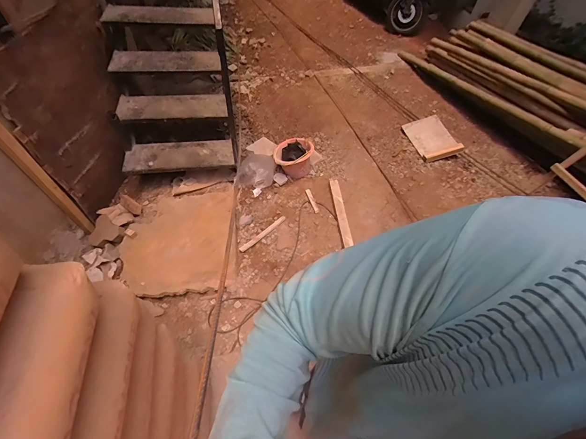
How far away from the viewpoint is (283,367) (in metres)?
0.271

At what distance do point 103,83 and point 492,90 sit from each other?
95.96 inches

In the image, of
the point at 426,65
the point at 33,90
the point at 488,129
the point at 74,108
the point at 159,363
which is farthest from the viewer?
the point at 426,65

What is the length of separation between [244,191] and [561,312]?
188.4 centimetres

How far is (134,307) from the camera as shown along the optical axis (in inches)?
25.77

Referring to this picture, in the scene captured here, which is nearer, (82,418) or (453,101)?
(82,418)

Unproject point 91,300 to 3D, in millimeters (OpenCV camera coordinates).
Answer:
(-348, 140, 502)

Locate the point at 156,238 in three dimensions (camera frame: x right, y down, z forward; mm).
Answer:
(-776, 109, 1649)

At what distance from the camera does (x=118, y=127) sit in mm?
1713

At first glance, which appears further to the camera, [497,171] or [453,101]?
[453,101]

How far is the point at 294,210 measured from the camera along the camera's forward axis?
1.894 m

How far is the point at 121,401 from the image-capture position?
541mm

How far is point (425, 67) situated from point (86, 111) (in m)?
2.443

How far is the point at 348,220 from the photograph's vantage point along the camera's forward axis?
5.826 ft

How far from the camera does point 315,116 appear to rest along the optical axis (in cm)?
233.9

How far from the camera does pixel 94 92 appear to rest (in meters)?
1.741

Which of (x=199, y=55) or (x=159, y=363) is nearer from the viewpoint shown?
(x=159, y=363)

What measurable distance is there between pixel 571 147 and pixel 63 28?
2.636m

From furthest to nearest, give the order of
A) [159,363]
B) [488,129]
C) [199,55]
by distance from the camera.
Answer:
1. [488,129]
2. [199,55]
3. [159,363]

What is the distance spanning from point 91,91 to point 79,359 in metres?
1.818

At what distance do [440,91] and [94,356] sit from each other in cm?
258.8

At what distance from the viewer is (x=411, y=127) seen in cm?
215.9

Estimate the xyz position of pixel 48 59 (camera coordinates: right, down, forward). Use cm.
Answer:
(-118.6, -77.9, 141.2)
